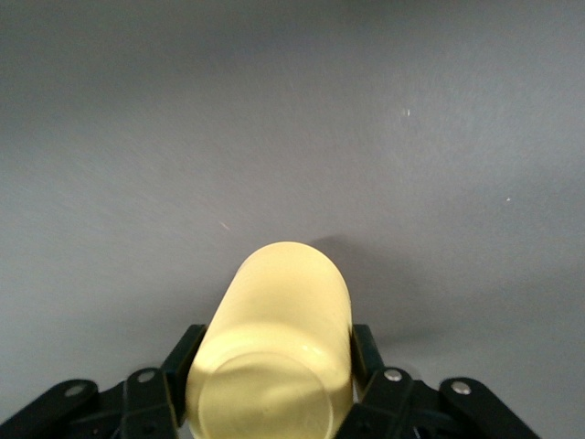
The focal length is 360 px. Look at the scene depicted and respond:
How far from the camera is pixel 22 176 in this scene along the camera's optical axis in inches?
9.56

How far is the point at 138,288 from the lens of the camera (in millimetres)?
241

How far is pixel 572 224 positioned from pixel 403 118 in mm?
124

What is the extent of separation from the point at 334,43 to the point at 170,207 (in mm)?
150

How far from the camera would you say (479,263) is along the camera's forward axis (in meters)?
0.223

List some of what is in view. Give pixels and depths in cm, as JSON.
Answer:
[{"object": "yellow cup", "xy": [273, 347], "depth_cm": 11.0}]

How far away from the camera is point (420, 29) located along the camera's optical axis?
0.218 meters

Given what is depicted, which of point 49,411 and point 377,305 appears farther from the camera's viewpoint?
point 377,305

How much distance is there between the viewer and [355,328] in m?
0.148

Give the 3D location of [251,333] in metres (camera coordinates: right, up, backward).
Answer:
(-0.014, -0.036, -0.113)

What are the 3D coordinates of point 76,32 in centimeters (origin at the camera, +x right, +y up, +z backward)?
(-14.6, 12.6, -23.4)

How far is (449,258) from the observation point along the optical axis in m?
0.225

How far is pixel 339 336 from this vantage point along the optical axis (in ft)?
0.422

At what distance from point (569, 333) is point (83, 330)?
0.323 metres

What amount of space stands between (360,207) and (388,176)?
2.6 cm

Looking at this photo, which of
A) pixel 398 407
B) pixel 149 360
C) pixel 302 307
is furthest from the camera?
pixel 149 360

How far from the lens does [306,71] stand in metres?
0.225
